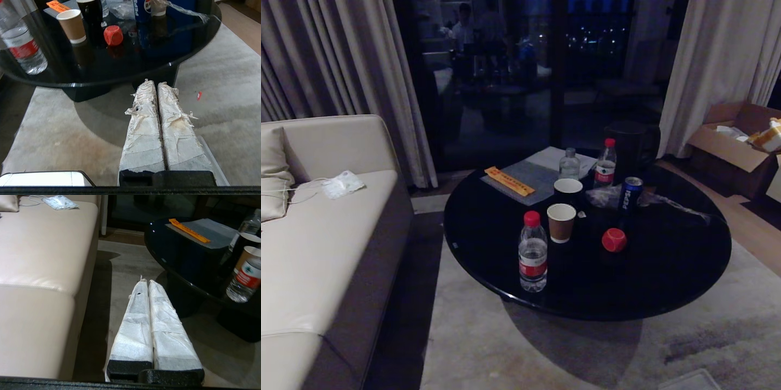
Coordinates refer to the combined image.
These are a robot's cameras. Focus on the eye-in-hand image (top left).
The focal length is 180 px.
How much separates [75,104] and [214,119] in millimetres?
762

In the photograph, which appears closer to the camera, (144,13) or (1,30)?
(1,30)

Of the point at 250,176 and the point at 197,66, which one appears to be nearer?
the point at 250,176

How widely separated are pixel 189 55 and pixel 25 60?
0.468 m

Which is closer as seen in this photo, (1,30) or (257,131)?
(1,30)

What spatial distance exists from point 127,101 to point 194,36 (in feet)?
1.739

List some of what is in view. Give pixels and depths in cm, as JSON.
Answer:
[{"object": "carpet", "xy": [238, 108], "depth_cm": 84.0}]

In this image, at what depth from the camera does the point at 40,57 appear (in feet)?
1.741

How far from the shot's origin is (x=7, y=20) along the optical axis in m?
0.438

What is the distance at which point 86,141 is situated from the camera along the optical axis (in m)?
0.854

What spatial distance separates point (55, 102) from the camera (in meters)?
1.079

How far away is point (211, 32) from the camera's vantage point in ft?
1.889

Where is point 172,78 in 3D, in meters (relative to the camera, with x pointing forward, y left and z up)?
(0.782, -0.190, 0.084)

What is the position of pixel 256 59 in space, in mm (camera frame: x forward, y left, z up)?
(1072, -807, 248)

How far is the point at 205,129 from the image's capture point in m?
0.793

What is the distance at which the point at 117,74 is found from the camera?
1.597ft

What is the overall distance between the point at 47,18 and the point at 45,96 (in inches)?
18.94

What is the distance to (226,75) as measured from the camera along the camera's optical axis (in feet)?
3.314
